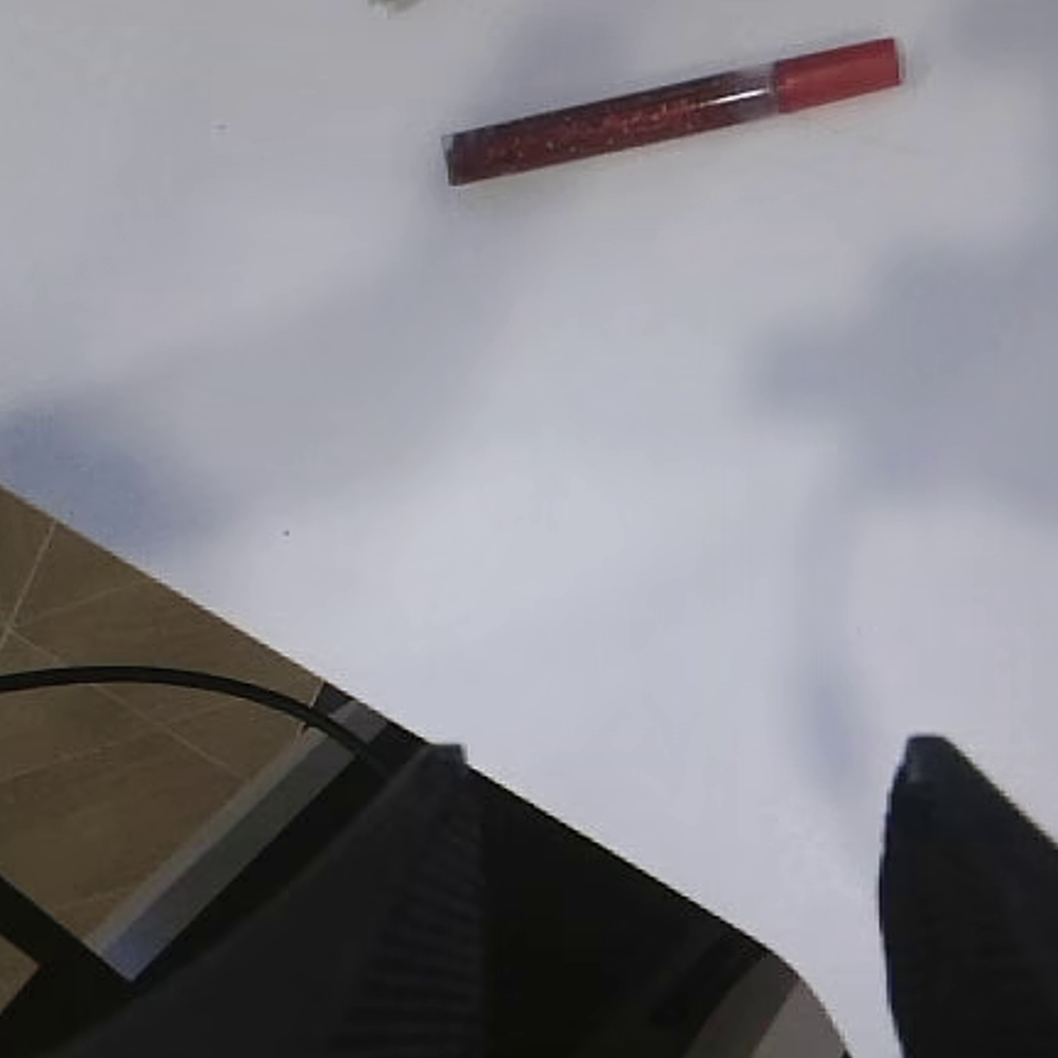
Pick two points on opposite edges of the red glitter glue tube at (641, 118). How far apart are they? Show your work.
Actual span ≈ 13.0 cm
Edge pixels: (447, 162), (897, 61)
Apparent span = √((897 − 447)² + (162 − 61)²) = 461 px
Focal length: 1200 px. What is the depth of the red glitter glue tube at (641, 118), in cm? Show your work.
Distance from the camera = focal length × actual span ÷ apparent span = 1200 × 13.0 ÷ 461 = 33.8 cm
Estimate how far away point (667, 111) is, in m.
0.335
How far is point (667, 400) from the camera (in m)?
0.342
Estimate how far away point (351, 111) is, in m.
0.368
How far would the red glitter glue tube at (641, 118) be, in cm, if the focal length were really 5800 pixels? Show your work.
Distance from the camera = focal length × actual span ÷ apparent span = 5800 × 13.0 ÷ 461 = 163.6 cm
